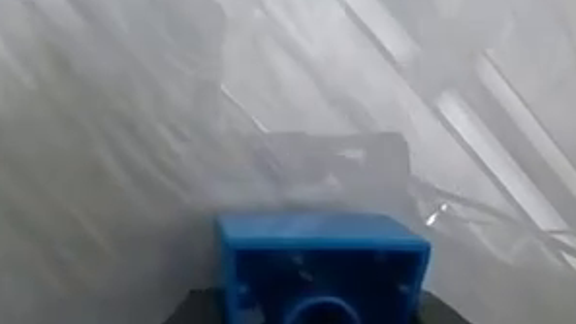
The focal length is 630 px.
<question>The spot at pixel (489, 105) from the spot at pixel (125, 200), distance?
(A) 7.0 centimeters
(B) 3.8 centimeters</question>
<answer>(A)</answer>
<question>What distance separates the spot at pixel (78, 262) from the camera?
(A) 5.9 centimeters
(B) 10.8 centimeters</question>
<answer>(B)</answer>
<question>Taking 7 centimeters as the threshold, is the spot at pixel (125, 200) beyond it from the camera?
(A) Yes
(B) No</question>
<answer>(A)</answer>
<question>I want to know how far the spot at pixel (511, 167) is from the camera.
(A) 12.5 centimeters
(B) 30.3 centimeters
(C) 19.4 centimeters
(D) 47.3 centimeters</question>
<answer>(A)</answer>
<question>the depth at the spot at pixel (437, 231)?
(A) 12.3 centimeters
(B) 25.6 centimeters
(C) 5.9 centimeters</question>
<answer>(A)</answer>
<question>Is the spot at pixel (229, 218) more distant from the camera than 9 centimeters?
(A) No
(B) Yes</question>
<answer>(B)</answer>
<question>Distance from the spot at pixel (229, 218) to the spot at pixel (511, 167)?
(A) 5.6 centimeters
(B) 3.5 centimeters</question>
<answer>(A)</answer>
